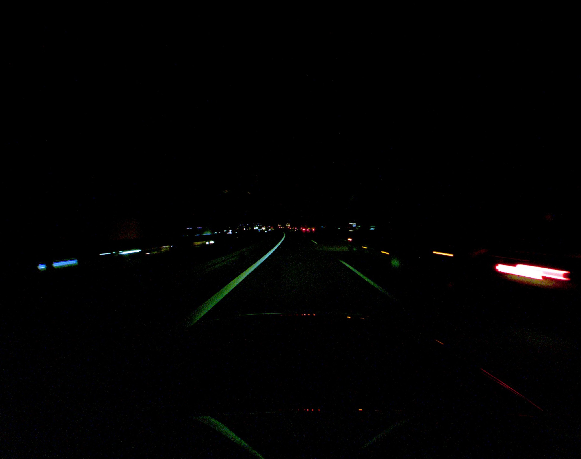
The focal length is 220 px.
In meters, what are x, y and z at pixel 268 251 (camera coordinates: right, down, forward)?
(-1.79, 1.59, 15.14)

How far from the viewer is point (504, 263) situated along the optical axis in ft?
9.96

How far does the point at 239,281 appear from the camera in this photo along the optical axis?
6.45 meters

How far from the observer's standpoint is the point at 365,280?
6.19 meters

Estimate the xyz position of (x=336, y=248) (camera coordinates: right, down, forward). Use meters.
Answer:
(3.18, 1.50, 16.54)

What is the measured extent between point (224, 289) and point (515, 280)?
5.56 meters

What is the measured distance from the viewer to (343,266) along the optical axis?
28.3 ft

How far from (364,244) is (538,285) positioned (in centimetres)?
633

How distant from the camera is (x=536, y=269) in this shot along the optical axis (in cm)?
269

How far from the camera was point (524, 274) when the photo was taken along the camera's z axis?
2901 mm

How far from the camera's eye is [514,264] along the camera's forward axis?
9.55 ft

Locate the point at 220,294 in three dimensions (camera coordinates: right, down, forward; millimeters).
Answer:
(-1777, 1556, 5187)

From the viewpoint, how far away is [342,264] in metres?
9.08

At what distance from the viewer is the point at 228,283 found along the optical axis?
6.18 meters
